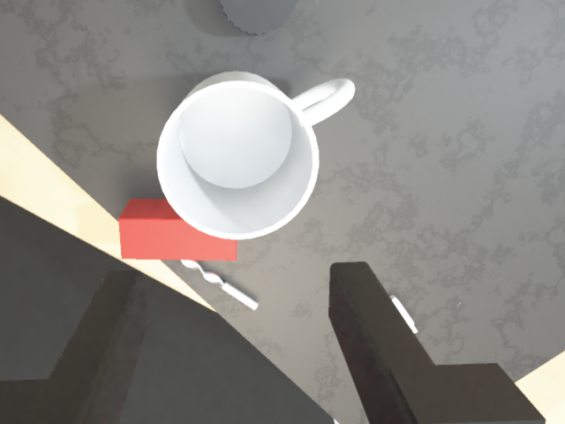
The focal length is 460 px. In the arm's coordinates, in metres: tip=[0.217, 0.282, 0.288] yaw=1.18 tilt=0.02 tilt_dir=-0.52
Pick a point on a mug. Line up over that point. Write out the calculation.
Mug: pixel (244, 153)
Where the gripper would land: (232, 154)
Offset right in the picture ≈ 0.009 m
Offset up in the picture ≈ 0.002 m
Picture right, in the arm's axes = (cos(yaw), sin(yaw)) = (cos(1.18), sin(1.18)) = (0.381, 0.925)
Picture up, in the arm's axes = (-sin(yaw), cos(yaw)) = (-0.925, 0.381)
Move = offset right × picture right + offset up × picture up = 0.009 × (0.381, 0.925) + 0.002 × (-0.925, 0.381) = (0.002, 0.009) m
Goal = tip + move = (0.217, 0.282) + (0.002, 0.009) = (0.219, 0.291) m
Distance to move = √(0.002² + 0.009²) = 0.009 m
Already lined up (within 0.02 m)? 0.009 < 0.02, so yes
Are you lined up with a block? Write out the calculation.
Block: pixel (167, 235)
Where the gripper would land: (232, 154)
Offset right in the picture ≈ -0.048 m
Offset up in the picture ≈ -0.047 m
Picture right, in the arm's axes = (cos(yaw), sin(yaw)) = (cos(1.18), sin(1.18)) = (0.381, 0.925)
Picture up, in the arm's axes = (-sin(yaw), cos(yaw)) = (-0.925, 0.381)
Move = offset right × picture right + offset up × picture up = -0.048 × (0.381, 0.925) + (-0.047) × (-0.925, 0.381) = (0.025, -0.062) m
Goal = tip + move = (0.217, 0.282) + (0.025, -0.062) = (0.242, 0.220) m
Distance to move = √(0.025² + (-0.062)²) = 0.067 m
Lined up (within 0.02 m)? 0.067 ≥ 0.02, so no
